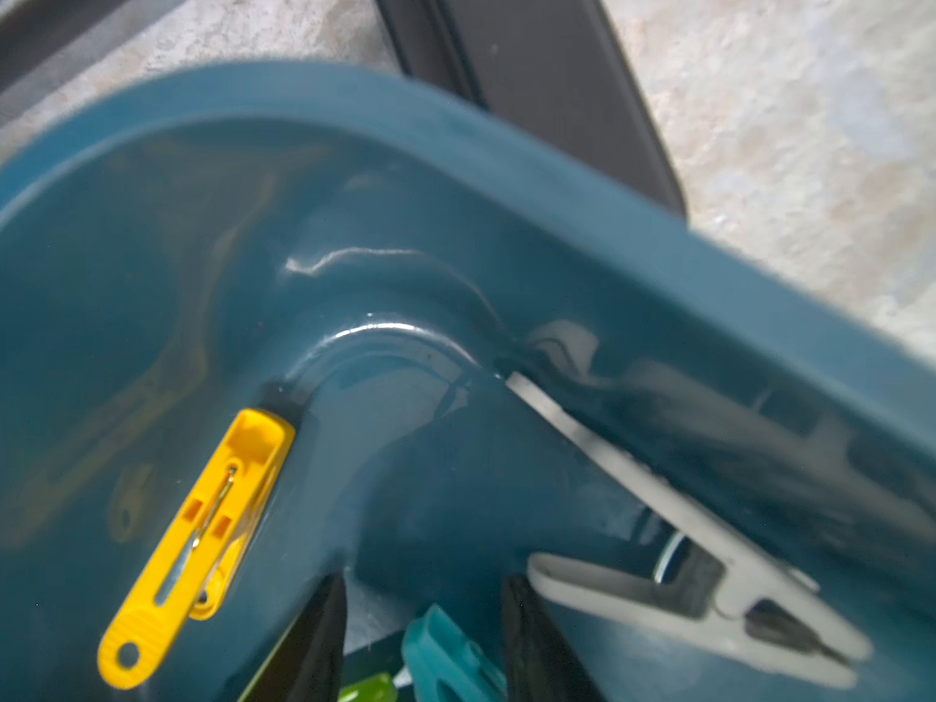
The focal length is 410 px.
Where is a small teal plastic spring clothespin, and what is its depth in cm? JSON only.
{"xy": [461, 691], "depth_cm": 8.9}
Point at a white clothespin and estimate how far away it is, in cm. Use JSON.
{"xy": [762, 620], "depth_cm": 7.8}
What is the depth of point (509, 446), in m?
0.095
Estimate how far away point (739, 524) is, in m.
0.081
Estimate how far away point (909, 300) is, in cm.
8.7
